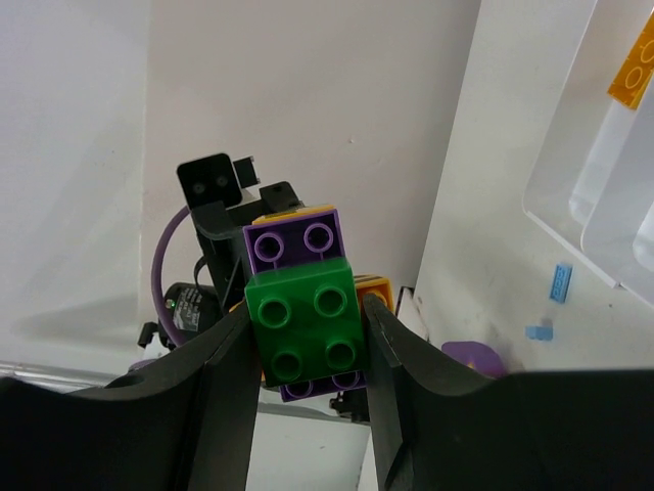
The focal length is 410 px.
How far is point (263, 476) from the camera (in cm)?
107.3
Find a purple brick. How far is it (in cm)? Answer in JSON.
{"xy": [280, 244], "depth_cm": 13.0}
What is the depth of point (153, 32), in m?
0.694
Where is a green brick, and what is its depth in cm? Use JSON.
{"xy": [302, 307], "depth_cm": 11.6}
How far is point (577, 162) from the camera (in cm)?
32.5
